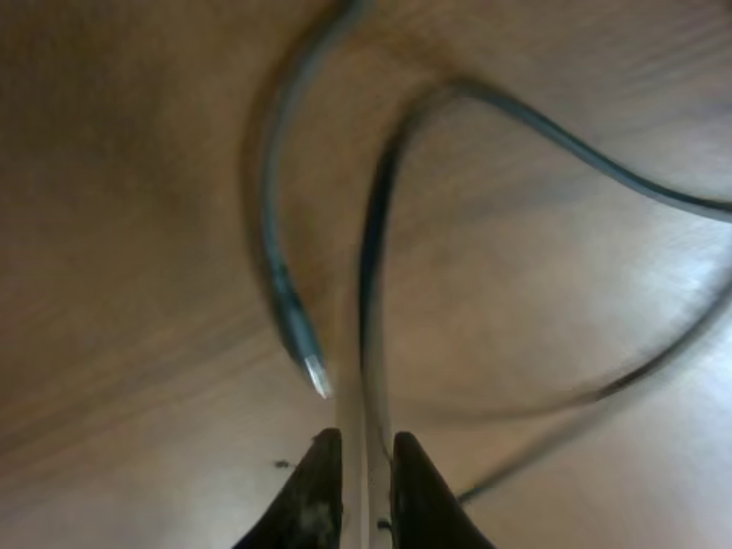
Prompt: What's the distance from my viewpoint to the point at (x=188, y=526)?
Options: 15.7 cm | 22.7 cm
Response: 22.7 cm

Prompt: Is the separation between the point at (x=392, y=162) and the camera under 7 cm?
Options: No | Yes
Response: No

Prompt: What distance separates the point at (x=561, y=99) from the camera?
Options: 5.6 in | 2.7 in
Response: 5.6 in

